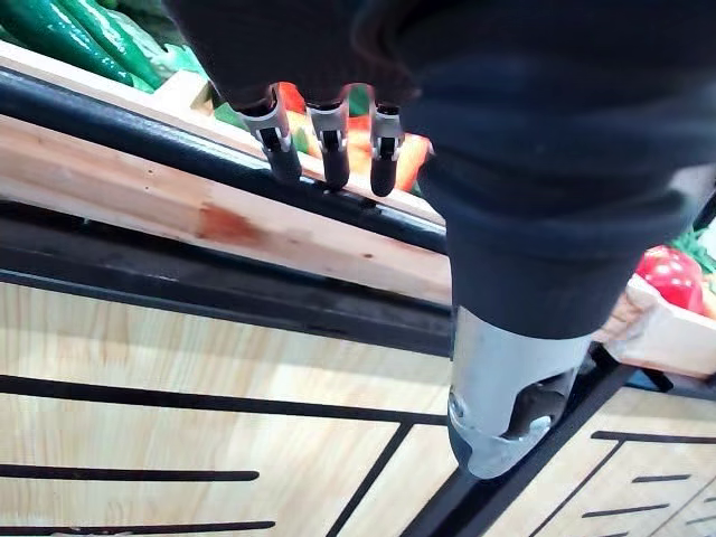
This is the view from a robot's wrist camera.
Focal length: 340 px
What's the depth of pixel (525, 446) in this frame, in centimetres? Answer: 11.7 centimetres
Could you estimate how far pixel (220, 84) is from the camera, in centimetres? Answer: 8.7 centimetres
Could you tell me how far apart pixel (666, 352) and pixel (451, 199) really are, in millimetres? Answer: 473 millimetres
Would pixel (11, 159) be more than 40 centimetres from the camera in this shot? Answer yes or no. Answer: no
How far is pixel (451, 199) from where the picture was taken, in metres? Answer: 0.073 metres
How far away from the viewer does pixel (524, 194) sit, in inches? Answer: 2.5 inches
